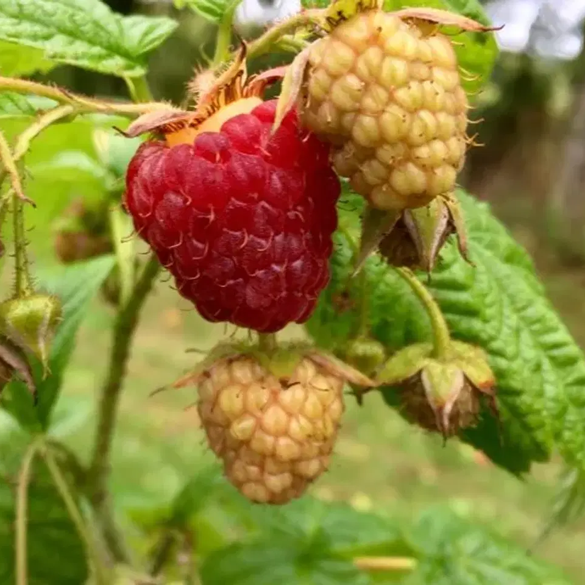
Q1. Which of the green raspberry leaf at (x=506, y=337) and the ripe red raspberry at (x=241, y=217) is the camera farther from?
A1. the green raspberry leaf

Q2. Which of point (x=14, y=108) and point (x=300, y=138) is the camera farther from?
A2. point (x=14, y=108)

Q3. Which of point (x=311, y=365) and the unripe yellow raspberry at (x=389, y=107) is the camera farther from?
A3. point (x=311, y=365)

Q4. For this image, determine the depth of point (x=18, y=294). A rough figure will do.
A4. around 15 centimeters

